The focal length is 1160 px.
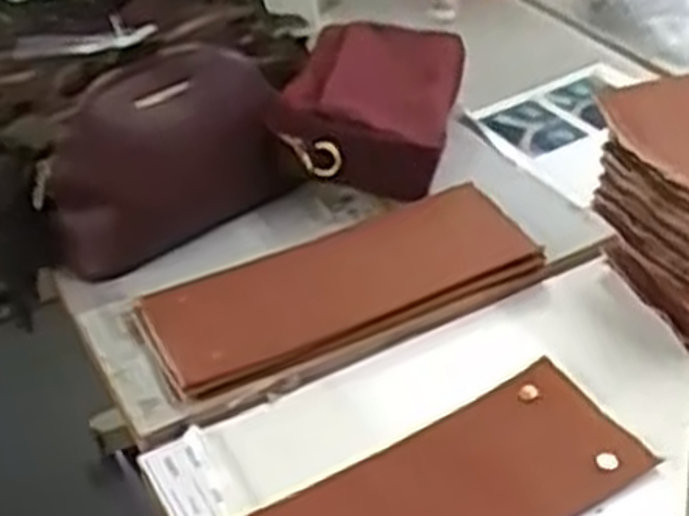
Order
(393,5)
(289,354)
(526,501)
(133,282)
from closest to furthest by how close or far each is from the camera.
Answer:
(526,501) → (289,354) → (133,282) → (393,5)

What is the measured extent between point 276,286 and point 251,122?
0.132m

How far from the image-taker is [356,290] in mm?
750

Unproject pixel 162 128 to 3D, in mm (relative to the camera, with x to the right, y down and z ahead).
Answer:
(-123, -86, 814)

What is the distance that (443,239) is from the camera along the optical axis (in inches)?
30.49

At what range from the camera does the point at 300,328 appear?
2.390 feet

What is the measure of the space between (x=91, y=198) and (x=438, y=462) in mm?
316

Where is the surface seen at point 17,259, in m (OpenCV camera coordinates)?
(-0.225, 0.002, 0.817)

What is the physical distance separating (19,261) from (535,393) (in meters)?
0.375

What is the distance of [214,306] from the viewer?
2.478ft

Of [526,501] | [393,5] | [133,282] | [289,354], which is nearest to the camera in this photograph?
[526,501]

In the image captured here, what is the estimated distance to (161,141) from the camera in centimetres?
81.8

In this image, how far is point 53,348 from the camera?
6.028 ft

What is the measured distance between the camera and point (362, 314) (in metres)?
0.733

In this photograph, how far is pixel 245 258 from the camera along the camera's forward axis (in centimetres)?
80.4

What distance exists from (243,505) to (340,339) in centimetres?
13.5

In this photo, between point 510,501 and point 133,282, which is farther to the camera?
point 133,282

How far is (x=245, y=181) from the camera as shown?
849mm

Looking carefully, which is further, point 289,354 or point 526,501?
point 289,354

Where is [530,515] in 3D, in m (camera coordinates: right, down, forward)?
(0.099, 0.136, 0.598)

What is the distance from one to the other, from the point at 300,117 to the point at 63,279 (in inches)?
7.87

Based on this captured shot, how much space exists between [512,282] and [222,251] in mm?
205
